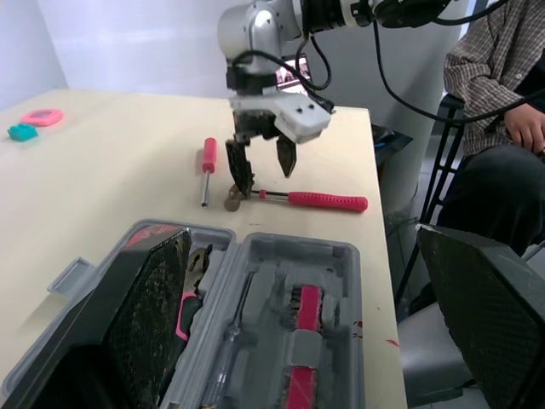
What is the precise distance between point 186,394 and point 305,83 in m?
0.30

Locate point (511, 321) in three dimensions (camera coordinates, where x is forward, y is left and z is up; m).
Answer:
(0.064, -0.046, -0.022)

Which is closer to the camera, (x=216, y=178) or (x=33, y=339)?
(x=33, y=339)

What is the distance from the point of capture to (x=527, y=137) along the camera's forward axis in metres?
0.78

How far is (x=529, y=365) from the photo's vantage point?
0.06 metres

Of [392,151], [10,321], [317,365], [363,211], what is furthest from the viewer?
[392,151]

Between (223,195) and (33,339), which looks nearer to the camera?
(33,339)

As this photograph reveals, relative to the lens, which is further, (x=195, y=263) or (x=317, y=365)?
(x=195, y=263)

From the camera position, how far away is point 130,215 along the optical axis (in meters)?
0.41

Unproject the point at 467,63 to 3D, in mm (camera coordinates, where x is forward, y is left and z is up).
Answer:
(956, -558, 410)

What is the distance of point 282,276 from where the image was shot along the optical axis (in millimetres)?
312

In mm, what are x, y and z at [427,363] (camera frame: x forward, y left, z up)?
(394, -182, -188)

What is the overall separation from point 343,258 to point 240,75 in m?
0.21

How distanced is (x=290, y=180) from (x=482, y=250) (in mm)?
405

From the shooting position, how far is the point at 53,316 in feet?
0.95

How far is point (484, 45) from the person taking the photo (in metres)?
0.94

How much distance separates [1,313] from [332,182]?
389 millimetres

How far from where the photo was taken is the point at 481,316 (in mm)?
72

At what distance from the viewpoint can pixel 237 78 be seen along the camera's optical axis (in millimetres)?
342

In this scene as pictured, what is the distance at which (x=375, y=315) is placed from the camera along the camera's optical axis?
289mm

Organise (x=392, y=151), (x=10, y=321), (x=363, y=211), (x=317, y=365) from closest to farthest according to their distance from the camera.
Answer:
(x=317, y=365) < (x=10, y=321) < (x=363, y=211) < (x=392, y=151)

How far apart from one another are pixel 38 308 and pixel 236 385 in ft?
0.65
